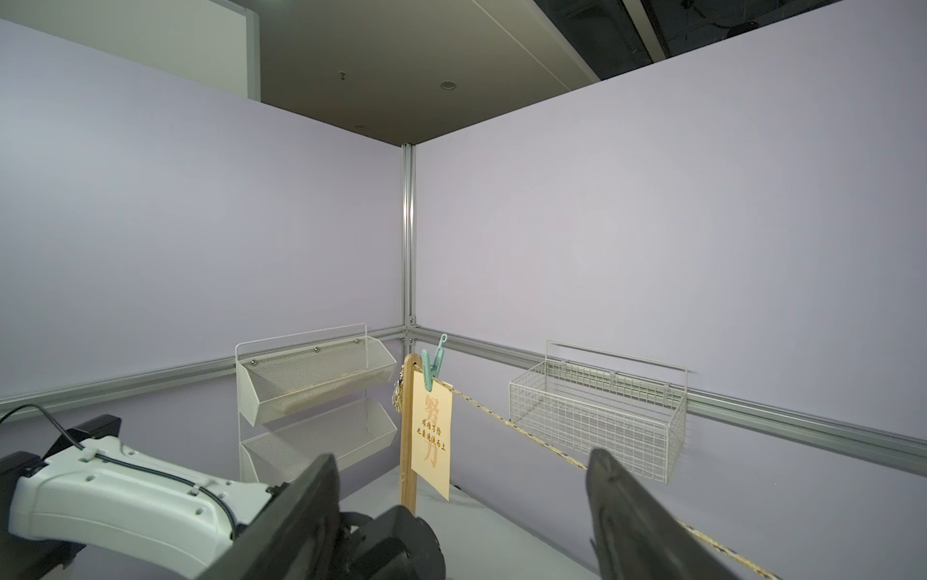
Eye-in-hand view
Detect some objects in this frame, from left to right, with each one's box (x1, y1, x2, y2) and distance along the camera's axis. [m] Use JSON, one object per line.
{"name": "white wire basket", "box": [236, 325, 397, 426], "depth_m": 0.744}
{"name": "white wire basket", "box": [239, 398, 397, 485], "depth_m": 0.884}
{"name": "yellow paper card", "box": [411, 371, 453, 500], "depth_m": 0.468}
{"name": "white wire basket", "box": [509, 341, 688, 483], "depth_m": 0.697}

